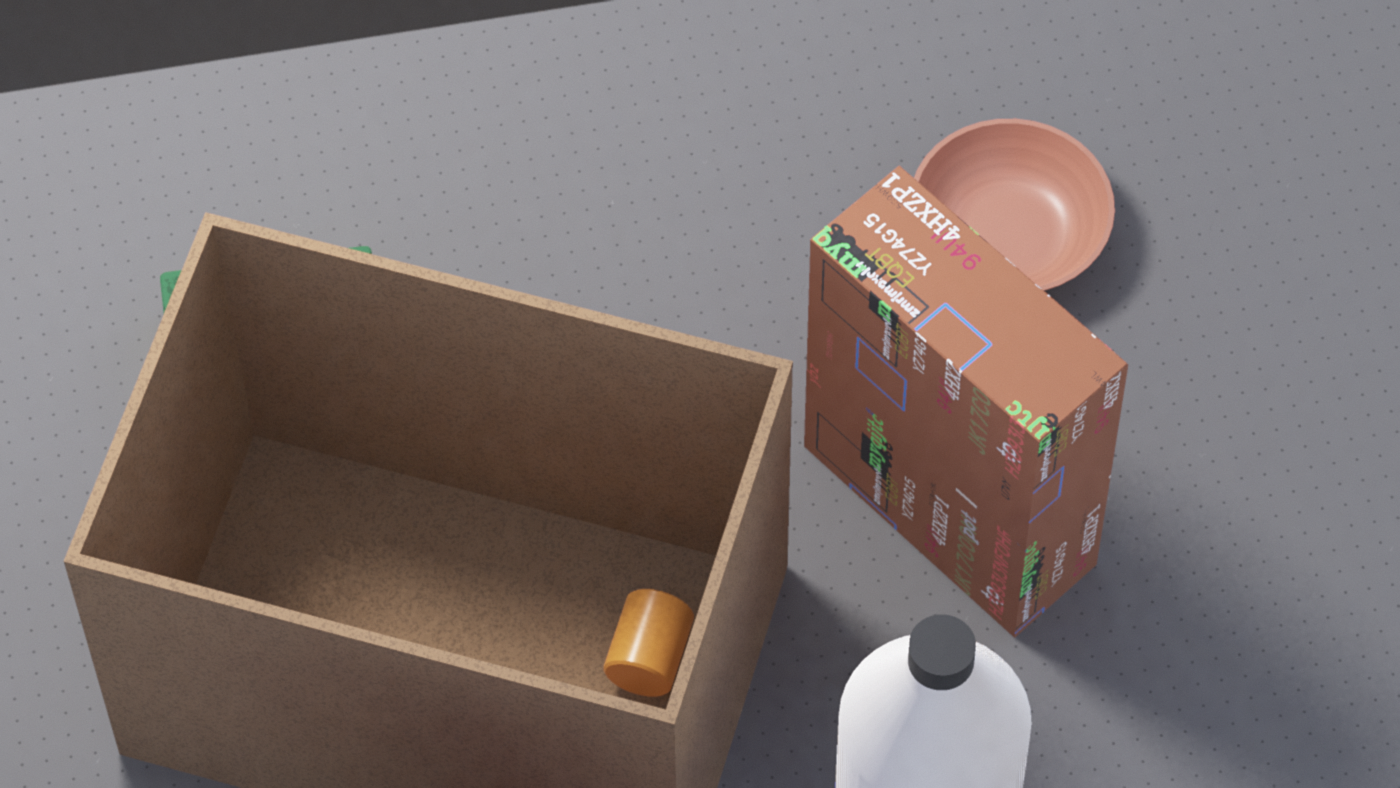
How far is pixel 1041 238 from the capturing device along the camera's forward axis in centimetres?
243.8

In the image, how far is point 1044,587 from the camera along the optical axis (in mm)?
2304

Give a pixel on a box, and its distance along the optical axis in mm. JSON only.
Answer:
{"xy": [959, 400], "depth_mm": 2179}

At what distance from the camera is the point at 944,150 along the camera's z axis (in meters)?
2.44

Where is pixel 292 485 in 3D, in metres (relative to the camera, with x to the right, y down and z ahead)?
(-0.216, 0.048, 2.369)

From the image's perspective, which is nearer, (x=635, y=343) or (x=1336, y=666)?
(x=635, y=343)

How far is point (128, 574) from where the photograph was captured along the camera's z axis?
2.10m

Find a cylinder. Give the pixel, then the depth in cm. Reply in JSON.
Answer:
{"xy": [648, 642], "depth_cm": 228.3}

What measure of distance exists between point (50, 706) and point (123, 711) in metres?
0.08

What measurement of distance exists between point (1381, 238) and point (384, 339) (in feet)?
1.87

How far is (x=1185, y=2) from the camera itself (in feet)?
8.26

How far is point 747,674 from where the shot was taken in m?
2.29

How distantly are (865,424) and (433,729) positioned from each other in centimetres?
29.5

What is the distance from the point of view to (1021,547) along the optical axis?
7.345 ft

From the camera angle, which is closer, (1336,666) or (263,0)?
(1336,666)

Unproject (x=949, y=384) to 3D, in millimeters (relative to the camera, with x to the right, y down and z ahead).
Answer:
(121, -5, 2176)

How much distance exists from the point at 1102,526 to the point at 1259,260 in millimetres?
214

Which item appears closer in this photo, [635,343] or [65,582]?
[635,343]

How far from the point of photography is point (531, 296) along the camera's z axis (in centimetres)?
217.3
